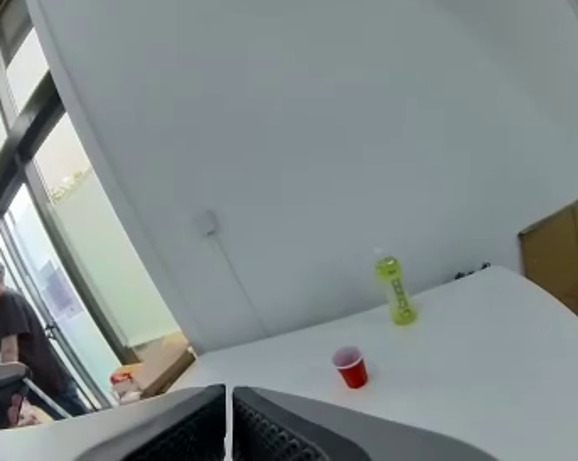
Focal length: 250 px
Point to the cup.
Answer: (x=349, y=369)
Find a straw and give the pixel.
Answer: no straw visible
Estimate the camera's range to pixel (x=54, y=249). Don't use digits.
Answer: one hundred thirty-nine centimetres
